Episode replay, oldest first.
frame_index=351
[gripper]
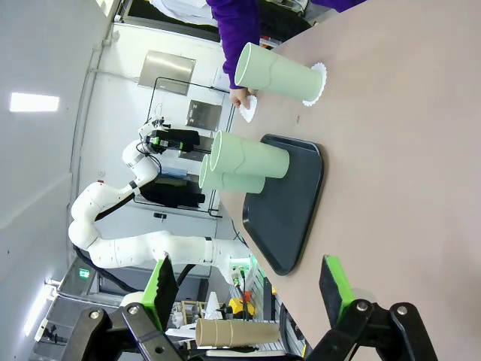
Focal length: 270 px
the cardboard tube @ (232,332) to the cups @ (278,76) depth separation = 24.1 centimeters
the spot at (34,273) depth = 251.3 centimeters
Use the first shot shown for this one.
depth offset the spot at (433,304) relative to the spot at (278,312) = -59.4 centimeters
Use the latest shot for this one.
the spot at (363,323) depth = 8.1 centimeters
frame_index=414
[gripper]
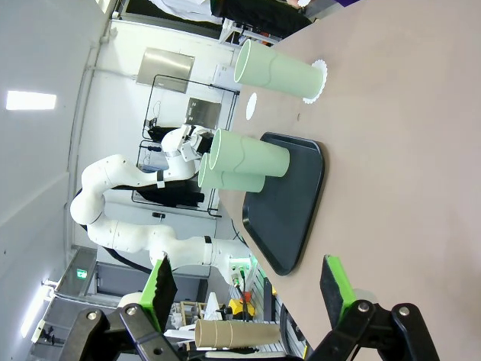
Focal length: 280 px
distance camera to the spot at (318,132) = 48.9 centimeters
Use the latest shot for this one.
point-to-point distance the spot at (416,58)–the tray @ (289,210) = 36.5 centimeters
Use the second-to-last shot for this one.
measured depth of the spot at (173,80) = 393.0 centimeters
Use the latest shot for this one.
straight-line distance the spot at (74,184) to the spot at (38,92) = 187.1 centimeters
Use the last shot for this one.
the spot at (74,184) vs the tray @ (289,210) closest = the tray @ (289,210)
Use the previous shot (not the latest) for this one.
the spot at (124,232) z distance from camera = 416.5 centimeters
